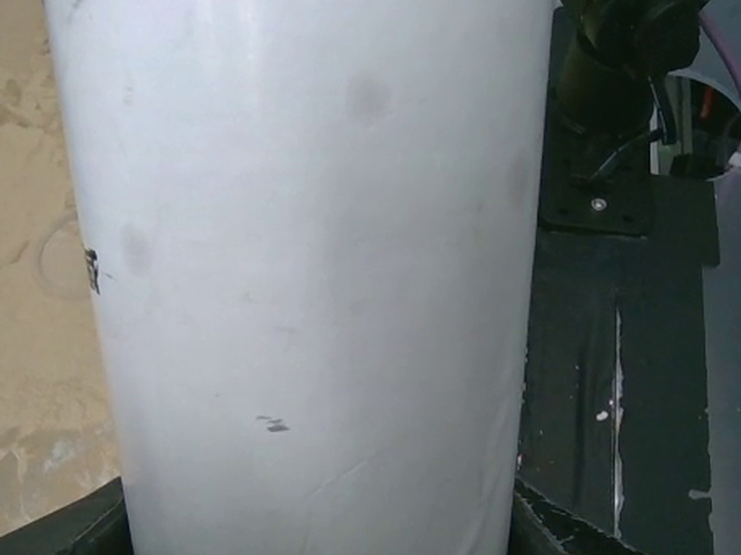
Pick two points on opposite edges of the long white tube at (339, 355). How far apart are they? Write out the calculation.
True span ≈ 5.3 cm
Endpoints: (105, 355), (521, 355)
Apparent span = 521 − 105 = 416 px
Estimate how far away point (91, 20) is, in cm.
6.2
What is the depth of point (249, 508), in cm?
7.5
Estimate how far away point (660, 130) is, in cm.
41.8
